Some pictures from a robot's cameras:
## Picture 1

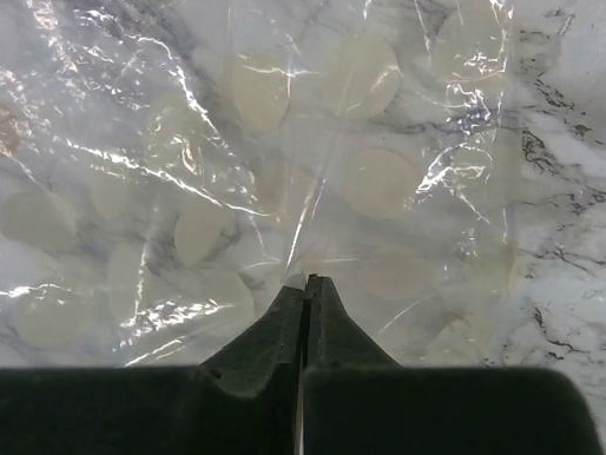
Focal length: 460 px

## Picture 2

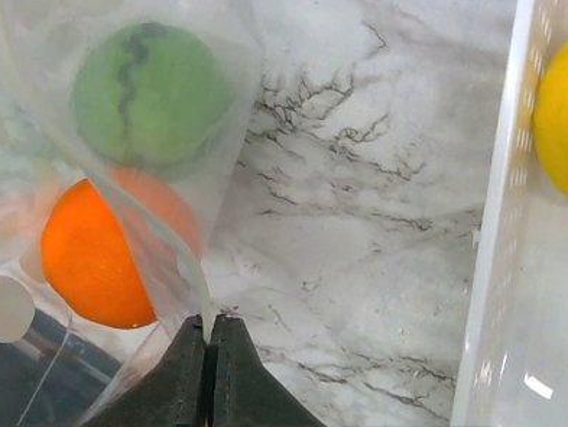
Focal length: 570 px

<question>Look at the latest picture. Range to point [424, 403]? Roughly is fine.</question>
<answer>305 millimetres</answer>
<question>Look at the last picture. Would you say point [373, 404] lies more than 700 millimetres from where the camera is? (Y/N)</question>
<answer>N</answer>
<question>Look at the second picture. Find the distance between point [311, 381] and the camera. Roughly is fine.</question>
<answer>332 millimetres</answer>
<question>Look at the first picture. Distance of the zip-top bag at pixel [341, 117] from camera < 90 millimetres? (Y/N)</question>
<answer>N</answer>
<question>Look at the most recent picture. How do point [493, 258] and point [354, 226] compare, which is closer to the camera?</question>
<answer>point [493, 258]</answer>
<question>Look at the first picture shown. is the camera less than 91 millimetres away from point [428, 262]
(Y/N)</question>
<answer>N</answer>
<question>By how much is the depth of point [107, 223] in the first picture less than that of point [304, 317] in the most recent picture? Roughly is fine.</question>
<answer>107 millimetres</answer>
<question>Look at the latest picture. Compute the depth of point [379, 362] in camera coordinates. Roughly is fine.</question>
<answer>314 millimetres</answer>
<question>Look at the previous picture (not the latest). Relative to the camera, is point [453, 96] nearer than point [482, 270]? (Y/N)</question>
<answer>Y</answer>
